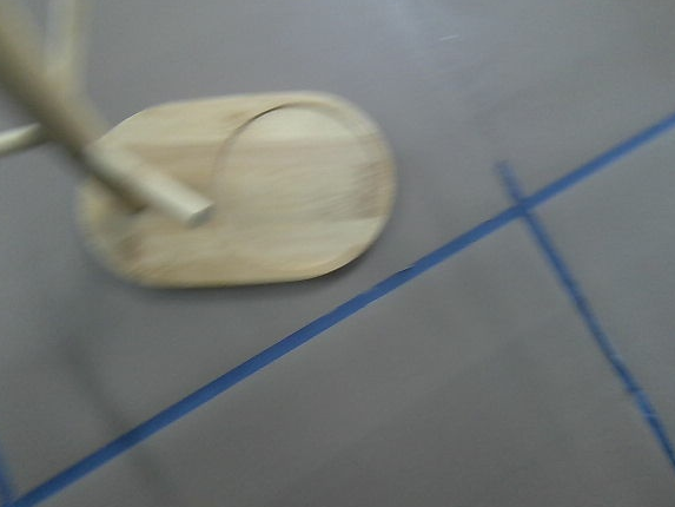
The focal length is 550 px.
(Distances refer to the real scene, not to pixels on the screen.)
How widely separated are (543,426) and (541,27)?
0.32 m

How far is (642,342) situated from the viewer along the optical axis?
0.41m

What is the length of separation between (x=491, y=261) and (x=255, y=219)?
178 mm

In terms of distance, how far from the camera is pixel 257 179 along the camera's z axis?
15.67 inches

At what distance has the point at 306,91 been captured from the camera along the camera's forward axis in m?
0.42

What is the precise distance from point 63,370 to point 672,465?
0.43 metres

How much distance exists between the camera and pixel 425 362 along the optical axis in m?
0.39

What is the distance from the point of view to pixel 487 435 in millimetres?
385

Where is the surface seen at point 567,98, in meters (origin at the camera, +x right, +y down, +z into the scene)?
(0.185, -0.125, 0.438)

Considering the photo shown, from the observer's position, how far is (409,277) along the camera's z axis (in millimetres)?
401

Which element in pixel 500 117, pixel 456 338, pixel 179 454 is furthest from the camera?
pixel 500 117

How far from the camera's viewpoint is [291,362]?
15.13 inches

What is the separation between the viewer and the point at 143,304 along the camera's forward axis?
1.259 ft

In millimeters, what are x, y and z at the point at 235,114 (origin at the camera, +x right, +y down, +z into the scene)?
(-76, -103, 408)

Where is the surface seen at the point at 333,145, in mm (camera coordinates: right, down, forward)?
(-3, -80, 407)

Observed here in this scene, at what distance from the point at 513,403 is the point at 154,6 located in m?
0.40

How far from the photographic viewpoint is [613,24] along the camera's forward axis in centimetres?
45.4

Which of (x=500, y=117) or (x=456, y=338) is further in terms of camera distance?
(x=500, y=117)

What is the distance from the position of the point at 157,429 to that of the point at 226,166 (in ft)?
0.61

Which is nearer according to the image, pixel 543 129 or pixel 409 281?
pixel 409 281

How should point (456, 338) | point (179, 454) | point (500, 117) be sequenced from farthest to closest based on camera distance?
point (500, 117) > point (456, 338) > point (179, 454)

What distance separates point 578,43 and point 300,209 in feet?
0.89
